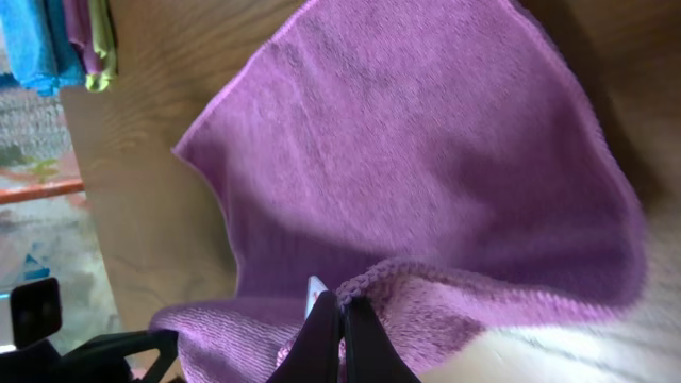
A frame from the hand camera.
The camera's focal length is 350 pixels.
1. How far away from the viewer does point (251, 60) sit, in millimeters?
Approximately 245 mm.
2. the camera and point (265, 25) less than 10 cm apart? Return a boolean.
False
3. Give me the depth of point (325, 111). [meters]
It's roughly 0.208 m from the lens.
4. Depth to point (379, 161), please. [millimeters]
188 mm from the camera.
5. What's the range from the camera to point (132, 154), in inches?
Roughly 19.2 in.
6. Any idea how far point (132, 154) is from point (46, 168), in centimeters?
~65.1 cm
